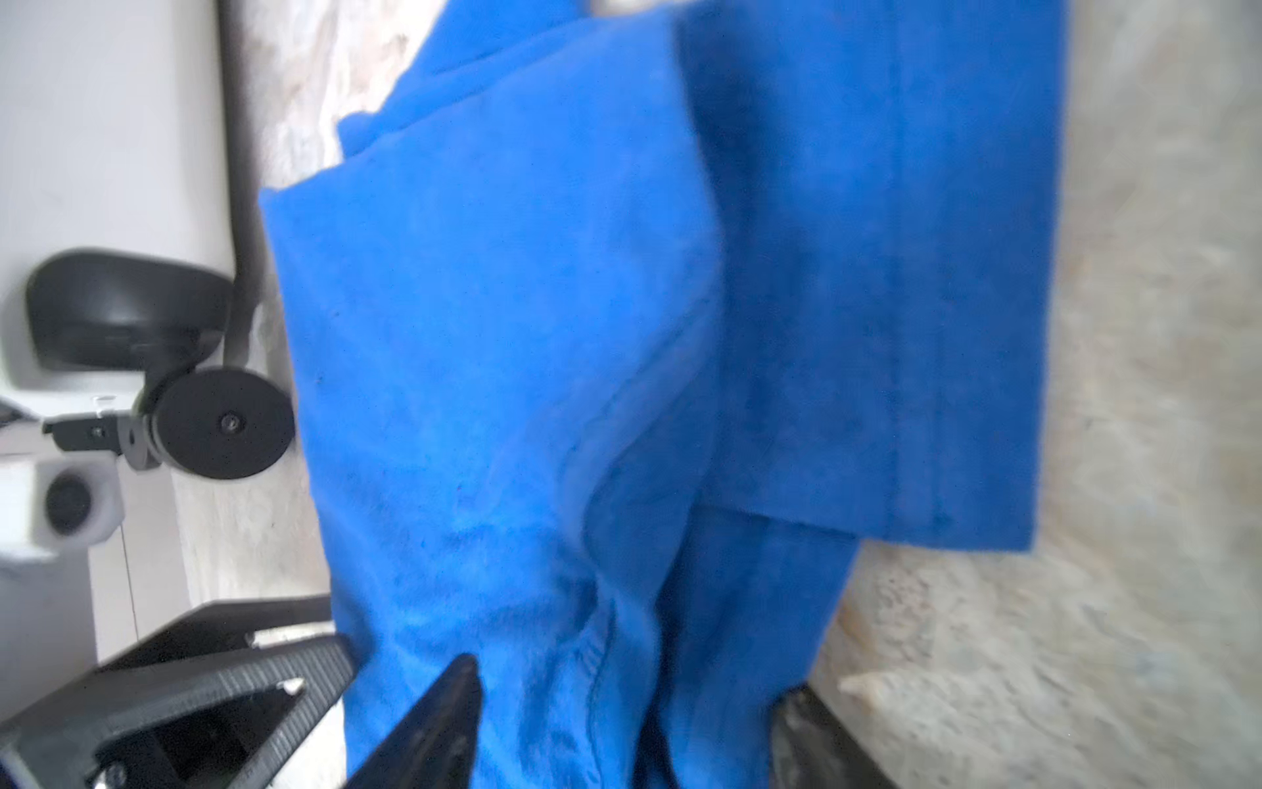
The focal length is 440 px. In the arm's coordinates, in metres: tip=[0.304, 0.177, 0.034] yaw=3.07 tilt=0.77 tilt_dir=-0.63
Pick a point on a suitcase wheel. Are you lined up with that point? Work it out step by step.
Suitcase wheel: at (225, 422)
Where the gripper would land if lowered vertically: (618, 665)
Gap right in the image ≈ -0.256 m
Gap up in the image ≈ 0.039 m
Image right, in the arm's axes = (cos(yaw), sin(yaw)) = (cos(3.07), sin(3.07)) = (-0.997, 0.072)
Image up, in the arm's axes = (-sin(yaw), cos(yaw)) = (-0.072, -0.997)
Move = gap right * image right + gap up * image up = -0.256 * (-0.997, 0.072) + 0.039 * (-0.072, -0.997) = (0.252, -0.057) m
New position = tip + move = (0.304, 0.177) + (0.252, -0.057) = (0.556, 0.120) m
Length of the move = sqrt(0.252^2 + (-0.057)^2) = 0.258 m
Lined up (within 0.02 m)? 0.258 >= 0.02, so no
